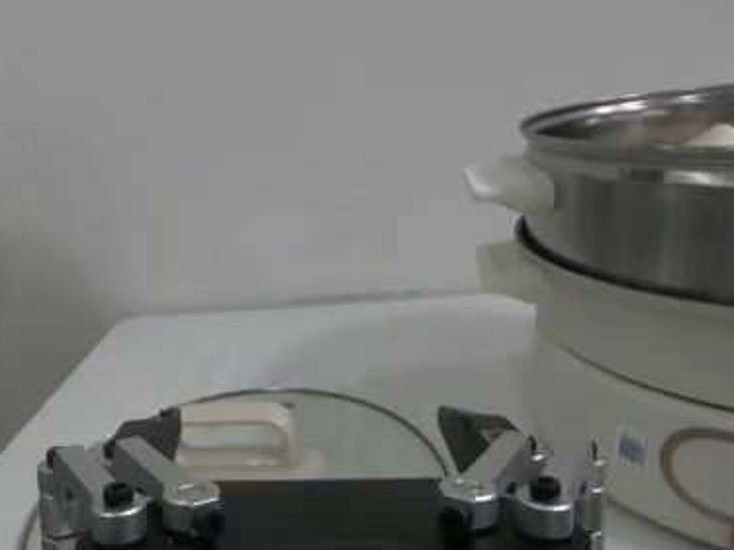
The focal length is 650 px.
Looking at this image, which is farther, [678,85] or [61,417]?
[678,85]

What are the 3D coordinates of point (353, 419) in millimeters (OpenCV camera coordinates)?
(-13, 115, 516)

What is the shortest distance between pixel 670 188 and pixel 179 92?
21.17 inches

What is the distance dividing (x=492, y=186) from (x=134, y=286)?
519 mm

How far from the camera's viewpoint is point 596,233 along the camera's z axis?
0.36 metres

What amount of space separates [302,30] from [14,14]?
32.6 centimetres

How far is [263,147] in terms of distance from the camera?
2.342 ft

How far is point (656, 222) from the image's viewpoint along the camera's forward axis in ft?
1.08

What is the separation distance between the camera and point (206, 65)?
68.5cm

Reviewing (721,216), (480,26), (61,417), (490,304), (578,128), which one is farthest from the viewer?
(490,304)

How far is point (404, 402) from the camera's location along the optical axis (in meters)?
0.54

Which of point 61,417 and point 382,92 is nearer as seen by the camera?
point 61,417

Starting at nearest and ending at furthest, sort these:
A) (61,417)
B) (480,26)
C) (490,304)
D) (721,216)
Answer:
1. (721,216)
2. (61,417)
3. (480,26)
4. (490,304)

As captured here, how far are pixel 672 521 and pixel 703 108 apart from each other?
31.7 centimetres

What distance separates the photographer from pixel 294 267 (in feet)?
2.49

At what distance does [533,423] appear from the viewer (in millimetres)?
503

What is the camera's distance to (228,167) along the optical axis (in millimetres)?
721

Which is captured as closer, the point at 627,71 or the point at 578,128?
the point at 578,128

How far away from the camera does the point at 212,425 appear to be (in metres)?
0.40

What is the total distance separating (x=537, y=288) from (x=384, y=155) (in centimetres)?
34.6

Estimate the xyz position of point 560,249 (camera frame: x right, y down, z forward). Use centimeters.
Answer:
(11.0, -1.5, 39.2)

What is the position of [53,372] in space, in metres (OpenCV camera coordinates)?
(-0.414, 0.130, 0.802)

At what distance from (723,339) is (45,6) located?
70.2 cm
